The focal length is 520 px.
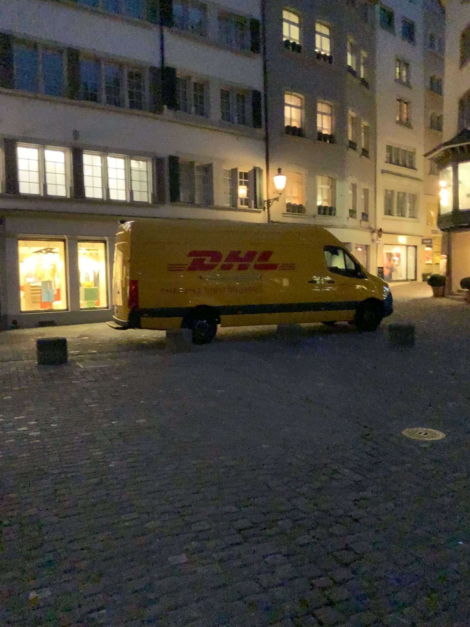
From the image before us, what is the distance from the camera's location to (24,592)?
7.28 ft

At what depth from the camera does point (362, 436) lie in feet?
13.6

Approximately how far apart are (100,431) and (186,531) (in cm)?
202

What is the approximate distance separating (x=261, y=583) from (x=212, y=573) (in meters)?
0.23

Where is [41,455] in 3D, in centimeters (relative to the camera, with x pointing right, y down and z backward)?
(-146, 113, -393)

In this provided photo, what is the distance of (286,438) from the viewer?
418 cm

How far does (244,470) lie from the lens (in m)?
3.51

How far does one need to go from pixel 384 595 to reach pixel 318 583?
274 mm

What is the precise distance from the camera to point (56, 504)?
3080 mm

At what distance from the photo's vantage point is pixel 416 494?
120 inches

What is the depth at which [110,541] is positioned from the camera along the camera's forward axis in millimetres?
2621

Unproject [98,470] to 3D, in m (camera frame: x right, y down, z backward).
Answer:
(-0.94, 1.13, -3.59)

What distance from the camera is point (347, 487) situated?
3178 mm

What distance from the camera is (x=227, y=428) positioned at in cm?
450

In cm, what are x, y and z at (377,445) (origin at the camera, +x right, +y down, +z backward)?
(108, 105, -390)
